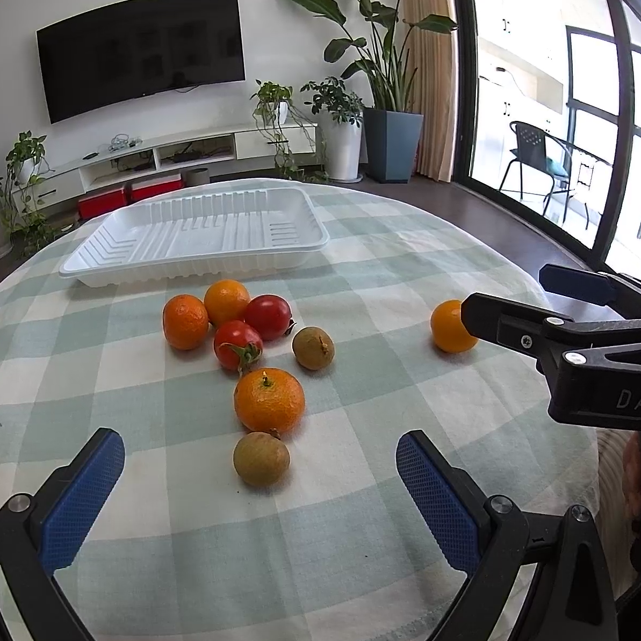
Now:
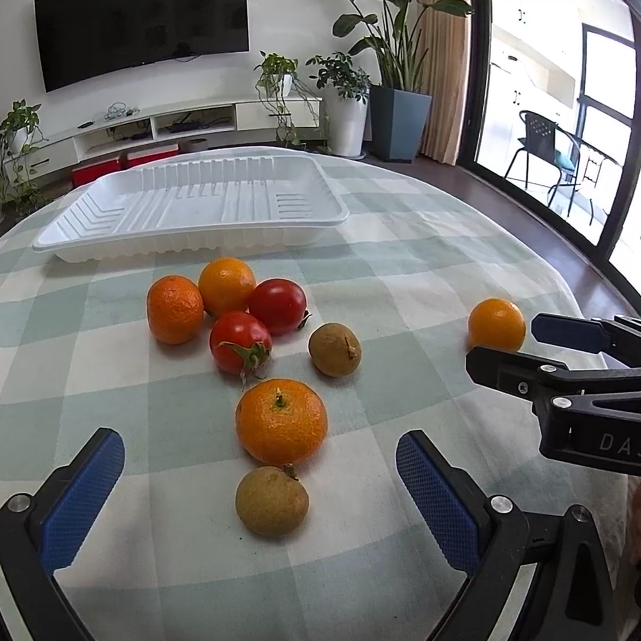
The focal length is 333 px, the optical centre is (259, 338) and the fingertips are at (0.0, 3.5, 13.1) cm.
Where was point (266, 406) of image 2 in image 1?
[255, 386]
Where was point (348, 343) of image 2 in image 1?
[322, 340]
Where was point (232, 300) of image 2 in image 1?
[230, 313]
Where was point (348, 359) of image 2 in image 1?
[322, 353]
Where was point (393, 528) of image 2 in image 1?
[362, 485]
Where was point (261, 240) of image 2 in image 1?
[256, 265]
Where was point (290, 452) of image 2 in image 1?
[274, 419]
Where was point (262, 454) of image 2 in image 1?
[253, 423]
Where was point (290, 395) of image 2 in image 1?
[274, 378]
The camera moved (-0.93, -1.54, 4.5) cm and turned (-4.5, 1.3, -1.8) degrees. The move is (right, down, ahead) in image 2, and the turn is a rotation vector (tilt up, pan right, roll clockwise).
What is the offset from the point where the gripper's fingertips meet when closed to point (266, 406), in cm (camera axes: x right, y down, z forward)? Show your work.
Same point in image 1: (255, 386)
Lens distortion: small
Without the rotation = (255, 386) rotated by (4.5, -1.3, 1.8) degrees = (246, 359)
Shift in y = 359 - 406 = -47 px
Pixels from centre = 359 - 338 = 21 px
Depth = (focal length · move down - pixels from centre · move ahead) / shift = (333 · (-1.54) - 21 · 4.5) / (-47) = (-512.82 - 94.5) / (-47) = -607.32 / (-47) = 12.9 cm
Right of the camera = (x - centre x) · depth / focal length = (266 - 259) · 12.9 / 333 = 0.3 cm
Down from the camera = (y - centre y) · depth / focal length = (406 - 338) · 12.9 / 333 = 2.6 cm
From the fingertips = (right, down, depth) - fingertips = (0.3, 2.6, 12.9) - (0.0, 3.5, 13.1) = (0.3, -0.9, -0.2) cm
Between the fingers? yes
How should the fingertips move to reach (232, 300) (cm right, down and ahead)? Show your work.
Same point in image 1: (230, 313)
Lens distortion: small
Without the rotation = (230, 313) rotated by (4.5, -1.3, 1.8) degrees = (223, 285)
Shift in y = 285 - 300 = -15 px
Pixels from centre = 285 - 338 = -53 px
Depth = (focal length · move down - pixels from centre · move ahead) / shift = (333 · (-1.54) - (-53) · 4.5) / (-15) = (-512.82 - (-238.5)) / (-15) = -274.32 / (-15) = 18.3 cm
Right of the camera = (x - centre x) · depth / focal length = (232 - 259) · 18.3 / 333 = -1.5 cm
Down from the camera = (y - centre y) · depth / focal length = (300 - 338) · 18.3 / 333 = -2.1 cm
From the fingertips = (right, down, depth) - fingertips = (-1.5, -2.1, 18.3) - (0.0, 3.5, 13.1) = (-1.5, -5.6, 5.2) cm
Between the fingers? no
